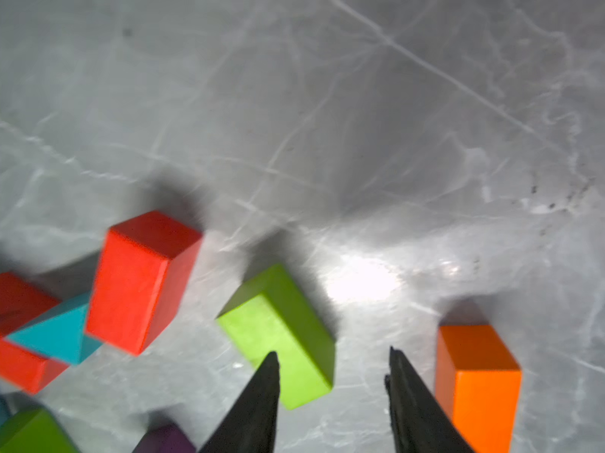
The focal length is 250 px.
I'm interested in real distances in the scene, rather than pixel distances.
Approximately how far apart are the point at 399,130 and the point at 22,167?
20.3cm

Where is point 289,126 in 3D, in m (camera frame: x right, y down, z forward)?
(-0.006, -0.045, 0.123)

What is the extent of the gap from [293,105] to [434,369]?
163 millimetres

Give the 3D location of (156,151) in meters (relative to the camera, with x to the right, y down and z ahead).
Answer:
(-0.075, -0.036, 0.137)

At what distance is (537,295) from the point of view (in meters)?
0.127

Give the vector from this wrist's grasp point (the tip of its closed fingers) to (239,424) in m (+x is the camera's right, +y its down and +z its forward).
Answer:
(-0.025, -0.001, -0.027)

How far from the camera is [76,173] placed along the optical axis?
0.487ft

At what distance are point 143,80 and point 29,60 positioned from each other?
0.057 metres

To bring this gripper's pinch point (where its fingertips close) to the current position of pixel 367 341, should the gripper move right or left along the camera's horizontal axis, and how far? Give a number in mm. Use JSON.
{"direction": "right", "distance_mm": 32}

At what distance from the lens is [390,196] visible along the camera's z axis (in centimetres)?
12.5

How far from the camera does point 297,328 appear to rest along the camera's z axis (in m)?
0.127

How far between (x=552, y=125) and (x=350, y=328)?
0.138 meters

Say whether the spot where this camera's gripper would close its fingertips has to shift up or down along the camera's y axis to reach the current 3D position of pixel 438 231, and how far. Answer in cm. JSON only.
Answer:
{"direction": "up", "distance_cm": 4.7}

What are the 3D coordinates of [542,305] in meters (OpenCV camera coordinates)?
(0.131, 0.040, 0.129)

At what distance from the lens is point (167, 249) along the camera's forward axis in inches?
4.87

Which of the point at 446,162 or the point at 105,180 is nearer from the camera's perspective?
the point at 446,162

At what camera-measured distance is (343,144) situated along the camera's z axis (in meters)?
0.121

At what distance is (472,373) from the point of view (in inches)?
4.48

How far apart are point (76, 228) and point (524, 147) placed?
0.241 meters

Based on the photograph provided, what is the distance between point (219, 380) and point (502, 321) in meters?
0.180

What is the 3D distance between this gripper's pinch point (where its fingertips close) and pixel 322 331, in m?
0.052

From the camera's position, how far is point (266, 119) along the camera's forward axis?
0.406 ft

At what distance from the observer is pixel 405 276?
0.136 metres

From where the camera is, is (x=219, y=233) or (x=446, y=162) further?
(x=219, y=233)
